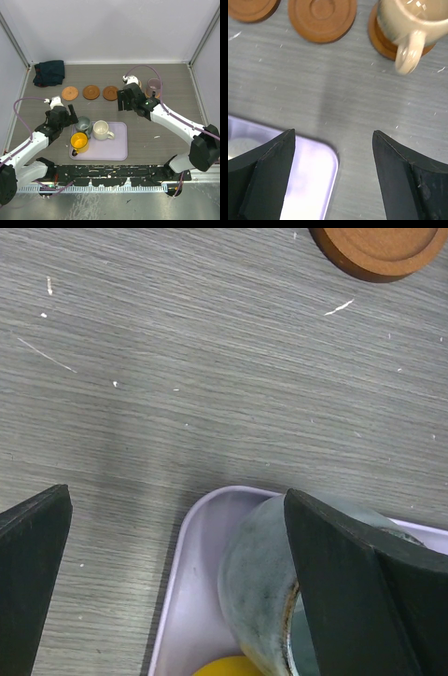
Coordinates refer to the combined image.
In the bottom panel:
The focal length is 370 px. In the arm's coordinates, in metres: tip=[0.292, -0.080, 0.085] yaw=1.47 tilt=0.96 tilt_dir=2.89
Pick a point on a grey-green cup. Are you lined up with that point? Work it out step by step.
Grey-green cup: pixel (270, 574)
Where the gripper would land, going straight down: (152, 489)
Offset right in the picture: about 0.039 m
Offset up in the picture: about -0.032 m
Picture right, in the arm's axes = (cos(yaw), sin(yaw)) = (cos(1.47), sin(1.47)) = (0.101, 0.995)
Picture up, in the arm's axes = (-sin(yaw), cos(yaw)) = (-0.995, 0.101)
Move = offset right * picture right + offset up * picture up = 0.039 * (0.101, 0.995) + (-0.032) * (-0.995, 0.101) = (0.036, 0.036) m
New position = tip + move = (0.292, -0.080) + (0.036, 0.036) = (0.328, -0.044) m
Length of the move = sqrt(0.036^2 + 0.036^2) = 0.051 m
Lined up (within 0.02 m)? 0.051 >= 0.02, so no
